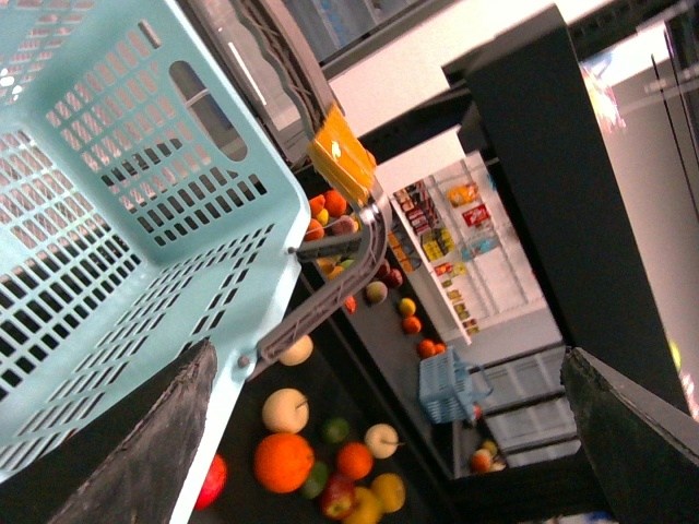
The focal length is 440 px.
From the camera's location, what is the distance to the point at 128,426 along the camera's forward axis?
0.232ft

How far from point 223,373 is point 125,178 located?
306 millimetres

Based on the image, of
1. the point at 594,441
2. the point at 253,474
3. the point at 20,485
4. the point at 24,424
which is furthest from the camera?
the point at 253,474

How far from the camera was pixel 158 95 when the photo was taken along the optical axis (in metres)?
0.408

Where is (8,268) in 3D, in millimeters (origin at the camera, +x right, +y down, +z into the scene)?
(-276, 1, 349)

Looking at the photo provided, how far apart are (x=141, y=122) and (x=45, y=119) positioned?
86mm

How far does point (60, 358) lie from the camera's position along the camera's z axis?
0.358 metres

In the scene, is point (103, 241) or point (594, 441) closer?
point (594, 441)

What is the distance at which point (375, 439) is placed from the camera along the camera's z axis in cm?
108.9

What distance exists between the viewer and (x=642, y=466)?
0.251 ft

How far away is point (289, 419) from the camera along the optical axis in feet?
2.595

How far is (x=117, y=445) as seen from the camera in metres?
0.067

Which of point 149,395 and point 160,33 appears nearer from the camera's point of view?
point 149,395

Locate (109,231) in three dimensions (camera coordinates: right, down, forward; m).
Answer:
(-0.246, -0.035, 0.444)

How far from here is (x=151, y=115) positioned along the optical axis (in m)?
0.418

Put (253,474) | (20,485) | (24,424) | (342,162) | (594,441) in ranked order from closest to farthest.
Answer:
1. (20,485)
2. (594,441)
3. (342,162)
4. (24,424)
5. (253,474)

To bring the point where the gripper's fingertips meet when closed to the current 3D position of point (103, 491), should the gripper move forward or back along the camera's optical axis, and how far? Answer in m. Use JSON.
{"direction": "back", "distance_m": 0.039}

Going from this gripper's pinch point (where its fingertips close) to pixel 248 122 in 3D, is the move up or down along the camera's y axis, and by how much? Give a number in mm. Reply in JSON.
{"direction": "up", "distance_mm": 152}

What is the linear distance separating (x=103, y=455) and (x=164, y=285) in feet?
1.298

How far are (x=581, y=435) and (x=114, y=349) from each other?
0.361 metres

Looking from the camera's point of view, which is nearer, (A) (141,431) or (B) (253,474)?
(A) (141,431)

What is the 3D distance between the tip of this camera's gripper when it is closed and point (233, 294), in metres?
0.245

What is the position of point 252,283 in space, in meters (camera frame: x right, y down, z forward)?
(-0.071, 0.013, 0.324)

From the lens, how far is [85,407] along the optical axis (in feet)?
0.931

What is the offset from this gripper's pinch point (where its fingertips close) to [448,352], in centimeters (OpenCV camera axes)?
(39.5, 32.7, 166.4)

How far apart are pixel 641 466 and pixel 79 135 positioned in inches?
19.51

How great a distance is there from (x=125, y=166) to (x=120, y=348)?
195 millimetres
